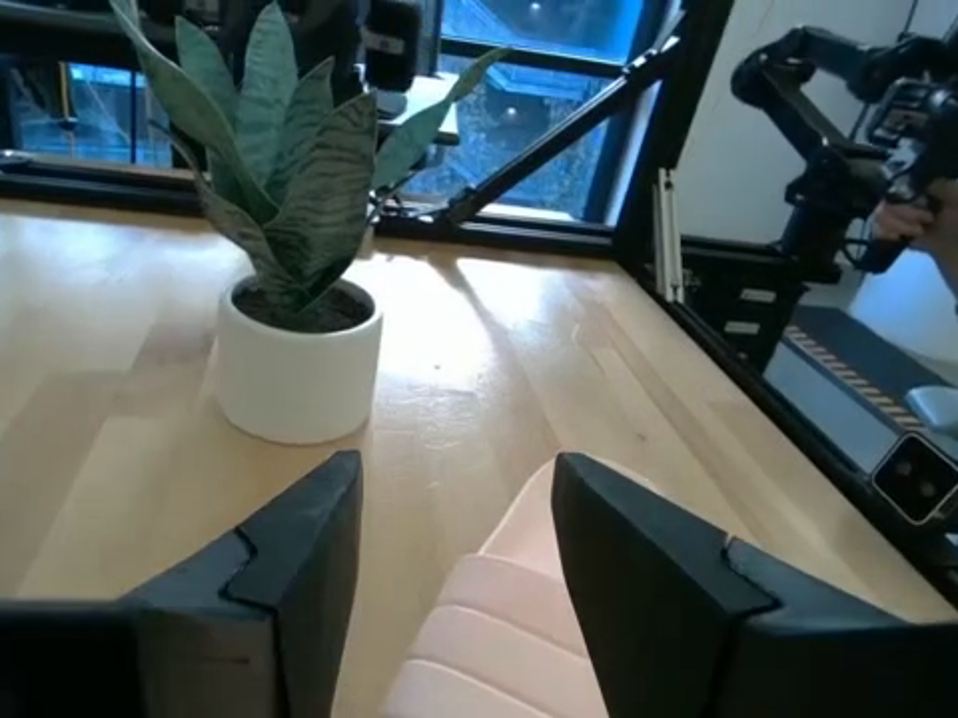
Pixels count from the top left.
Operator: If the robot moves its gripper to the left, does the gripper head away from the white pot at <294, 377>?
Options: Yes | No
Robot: No
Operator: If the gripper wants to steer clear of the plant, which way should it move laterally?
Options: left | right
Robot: right
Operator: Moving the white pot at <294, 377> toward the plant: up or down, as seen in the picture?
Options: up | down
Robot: up
